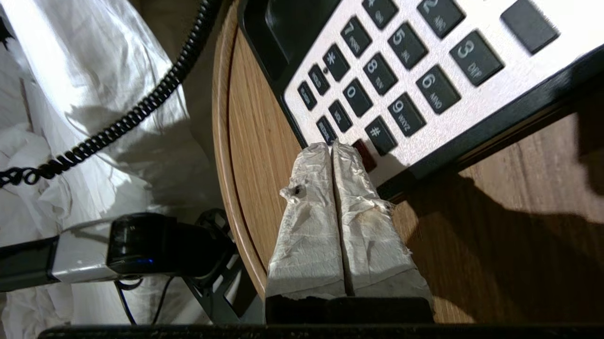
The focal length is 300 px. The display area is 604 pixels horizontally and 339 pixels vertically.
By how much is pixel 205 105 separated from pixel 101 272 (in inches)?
10.55

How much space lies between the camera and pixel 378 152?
5.12 inches

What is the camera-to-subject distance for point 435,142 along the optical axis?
109 mm

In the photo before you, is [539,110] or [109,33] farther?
[109,33]

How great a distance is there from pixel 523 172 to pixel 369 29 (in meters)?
0.087

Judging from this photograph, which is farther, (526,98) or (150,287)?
(150,287)

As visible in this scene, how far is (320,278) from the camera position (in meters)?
0.072

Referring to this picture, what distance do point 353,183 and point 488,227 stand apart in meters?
0.083

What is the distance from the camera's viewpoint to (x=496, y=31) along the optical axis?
8.8 cm

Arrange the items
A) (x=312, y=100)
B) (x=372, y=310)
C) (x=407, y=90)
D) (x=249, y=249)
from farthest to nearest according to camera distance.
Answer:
1. (x=249, y=249)
2. (x=312, y=100)
3. (x=407, y=90)
4. (x=372, y=310)

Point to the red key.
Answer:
(365, 154)

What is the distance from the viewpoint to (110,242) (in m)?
0.397

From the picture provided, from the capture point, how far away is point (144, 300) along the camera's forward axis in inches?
23.48

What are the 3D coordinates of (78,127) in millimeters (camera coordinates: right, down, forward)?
(-323, -65, 433)

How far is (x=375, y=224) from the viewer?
0.086 meters

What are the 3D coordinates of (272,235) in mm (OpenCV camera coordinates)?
(-25, 53, 254)

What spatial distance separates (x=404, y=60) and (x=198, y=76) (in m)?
0.392

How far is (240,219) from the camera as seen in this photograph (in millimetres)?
283
